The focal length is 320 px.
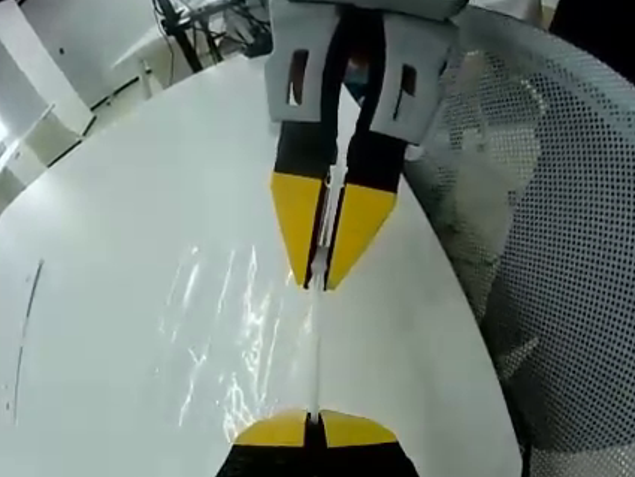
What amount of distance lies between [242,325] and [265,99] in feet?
1.183

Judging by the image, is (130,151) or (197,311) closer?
(197,311)

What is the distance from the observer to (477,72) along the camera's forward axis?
0.207m

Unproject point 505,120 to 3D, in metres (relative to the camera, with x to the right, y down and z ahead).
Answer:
(0.143, -0.092, 0.198)

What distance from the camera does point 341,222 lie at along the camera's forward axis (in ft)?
0.476

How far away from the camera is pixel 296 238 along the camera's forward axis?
152 mm

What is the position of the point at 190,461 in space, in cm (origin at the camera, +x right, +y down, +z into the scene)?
(-9.8, 17.1, 18.6)

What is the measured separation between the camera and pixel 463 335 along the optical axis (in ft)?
0.651

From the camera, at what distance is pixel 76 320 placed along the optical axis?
30.3 centimetres

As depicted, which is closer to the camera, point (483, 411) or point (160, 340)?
point (483, 411)

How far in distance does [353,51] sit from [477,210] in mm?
163

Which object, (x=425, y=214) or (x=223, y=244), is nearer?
(x=425, y=214)

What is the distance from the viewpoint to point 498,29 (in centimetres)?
17.3

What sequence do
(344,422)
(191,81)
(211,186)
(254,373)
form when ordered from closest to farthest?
1. (344,422)
2. (254,373)
3. (211,186)
4. (191,81)

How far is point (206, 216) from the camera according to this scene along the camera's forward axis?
1.099 feet

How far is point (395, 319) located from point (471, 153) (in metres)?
0.150

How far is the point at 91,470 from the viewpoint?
0.187 metres

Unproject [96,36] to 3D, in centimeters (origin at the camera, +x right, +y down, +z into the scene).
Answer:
(-284.8, -274.8, 275.3)

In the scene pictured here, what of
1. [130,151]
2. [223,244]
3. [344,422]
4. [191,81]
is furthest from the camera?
[191,81]

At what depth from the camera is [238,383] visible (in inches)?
8.60

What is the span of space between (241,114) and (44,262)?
437 mm

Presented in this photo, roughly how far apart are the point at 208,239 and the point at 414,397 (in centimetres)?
24.3

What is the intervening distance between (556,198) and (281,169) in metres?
0.178
